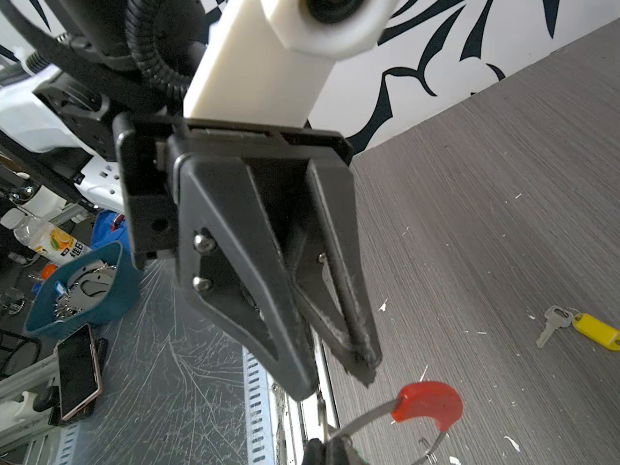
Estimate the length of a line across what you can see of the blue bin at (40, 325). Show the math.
Real size ≈ 26.1 cm
Opposite edges: (26, 319), (137, 270)
Apparent size = √((137 − 26)² + (319 − 270)²) = 121 px
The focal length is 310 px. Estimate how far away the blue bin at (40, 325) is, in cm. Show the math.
Distance = focal length × real size ÷ apparent size = 310 × 26.1 ÷ 121 = 66.9 cm
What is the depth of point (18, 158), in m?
0.365
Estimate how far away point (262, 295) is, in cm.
10.7
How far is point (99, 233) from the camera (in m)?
0.845
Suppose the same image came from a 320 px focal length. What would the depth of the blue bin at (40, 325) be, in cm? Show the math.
Distance = focal length × real size ÷ apparent size = 320 × 26.1 ÷ 121 = 69.0 cm
